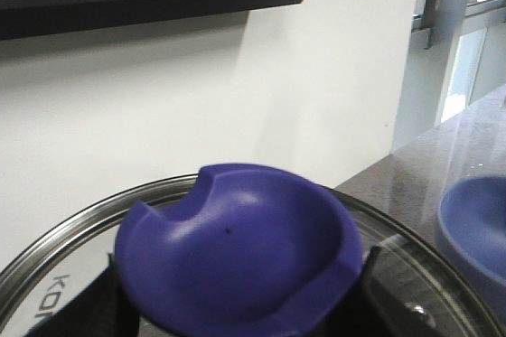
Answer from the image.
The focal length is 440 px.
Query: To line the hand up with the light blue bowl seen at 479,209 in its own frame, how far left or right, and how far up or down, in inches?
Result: 8.6 in right, 4.3 in down
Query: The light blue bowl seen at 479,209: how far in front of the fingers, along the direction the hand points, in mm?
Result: 259 mm
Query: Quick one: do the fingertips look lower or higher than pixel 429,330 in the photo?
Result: higher
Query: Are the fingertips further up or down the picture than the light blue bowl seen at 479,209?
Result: down
